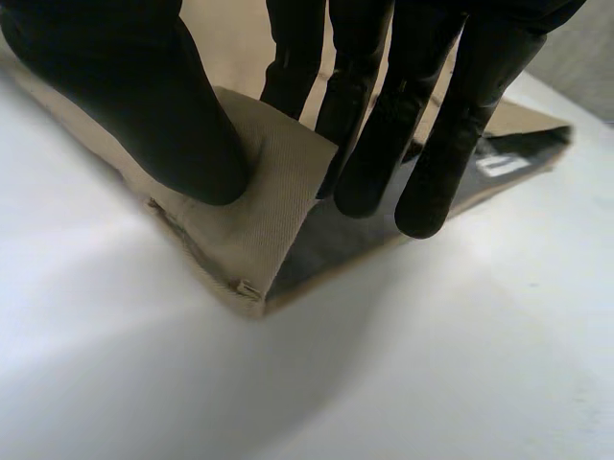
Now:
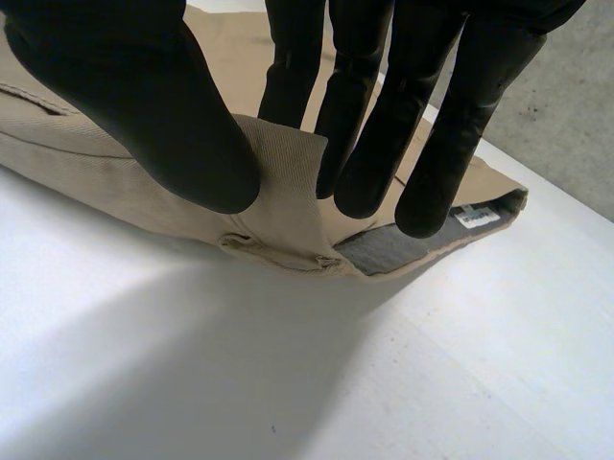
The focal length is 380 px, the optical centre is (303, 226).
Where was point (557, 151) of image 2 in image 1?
out of view
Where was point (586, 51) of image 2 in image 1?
out of view
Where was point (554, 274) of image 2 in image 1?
out of view
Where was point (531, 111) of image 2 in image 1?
out of view
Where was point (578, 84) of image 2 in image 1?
out of view
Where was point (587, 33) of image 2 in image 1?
out of view
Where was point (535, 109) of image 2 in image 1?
out of view
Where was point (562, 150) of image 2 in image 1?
out of view
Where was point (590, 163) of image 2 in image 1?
out of view
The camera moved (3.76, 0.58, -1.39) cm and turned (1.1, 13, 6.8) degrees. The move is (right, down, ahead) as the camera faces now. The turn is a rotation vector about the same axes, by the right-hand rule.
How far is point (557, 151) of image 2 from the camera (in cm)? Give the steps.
Match in image 1: out of view, so can't triangulate
Depth ≈ 59.6 cm
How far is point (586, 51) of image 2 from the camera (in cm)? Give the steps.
Match in image 1: out of view, so can't triangulate
Depth ≈ 54.1 cm
